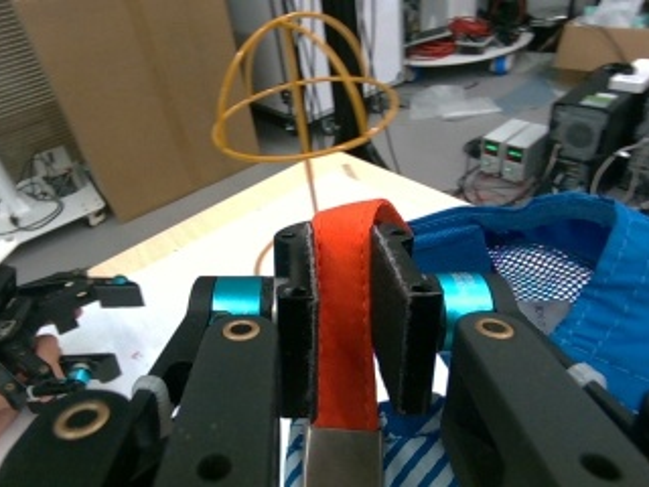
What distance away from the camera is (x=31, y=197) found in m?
2.003

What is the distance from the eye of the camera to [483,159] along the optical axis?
1772 millimetres

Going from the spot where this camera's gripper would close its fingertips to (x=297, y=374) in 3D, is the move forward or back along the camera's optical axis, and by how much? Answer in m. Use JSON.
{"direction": "back", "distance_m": 0.033}

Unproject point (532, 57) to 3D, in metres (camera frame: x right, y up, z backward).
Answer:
(1.268, 1.138, -2.776)

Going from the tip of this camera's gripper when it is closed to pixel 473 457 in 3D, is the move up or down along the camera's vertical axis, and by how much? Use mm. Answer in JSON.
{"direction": "down", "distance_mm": 26}

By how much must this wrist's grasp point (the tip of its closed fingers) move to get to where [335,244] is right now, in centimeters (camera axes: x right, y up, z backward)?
(0.2, 0.6, 0.5)

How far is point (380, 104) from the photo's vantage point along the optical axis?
2.517 metres

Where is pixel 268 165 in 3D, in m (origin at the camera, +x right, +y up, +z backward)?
(-0.267, 0.371, -2.083)

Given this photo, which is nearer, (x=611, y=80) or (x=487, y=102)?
(x=611, y=80)

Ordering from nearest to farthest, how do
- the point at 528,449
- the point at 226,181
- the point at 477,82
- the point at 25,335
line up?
the point at 528,449 → the point at 25,335 → the point at 226,181 → the point at 477,82

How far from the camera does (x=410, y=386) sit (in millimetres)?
82

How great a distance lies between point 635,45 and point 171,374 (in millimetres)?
2521

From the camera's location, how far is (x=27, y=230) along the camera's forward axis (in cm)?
180.2

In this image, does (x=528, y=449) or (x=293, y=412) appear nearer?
(x=528, y=449)

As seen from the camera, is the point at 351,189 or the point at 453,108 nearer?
the point at 351,189

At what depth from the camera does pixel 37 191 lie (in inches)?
79.67

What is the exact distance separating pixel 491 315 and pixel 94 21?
5.780ft

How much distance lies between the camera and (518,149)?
64.89 inches

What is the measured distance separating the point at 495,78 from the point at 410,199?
2.366m

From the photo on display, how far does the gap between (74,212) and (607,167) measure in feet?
6.579

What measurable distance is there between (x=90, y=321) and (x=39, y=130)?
2030mm

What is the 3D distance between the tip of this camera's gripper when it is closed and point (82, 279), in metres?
0.345

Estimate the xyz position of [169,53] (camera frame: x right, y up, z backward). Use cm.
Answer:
(-59.2, 72.4, -163.7)

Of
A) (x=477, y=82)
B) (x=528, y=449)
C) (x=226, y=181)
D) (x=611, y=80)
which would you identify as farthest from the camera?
(x=477, y=82)

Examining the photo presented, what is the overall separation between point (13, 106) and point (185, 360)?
7.920 feet

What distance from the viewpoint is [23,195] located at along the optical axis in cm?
200.4

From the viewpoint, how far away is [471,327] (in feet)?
0.229
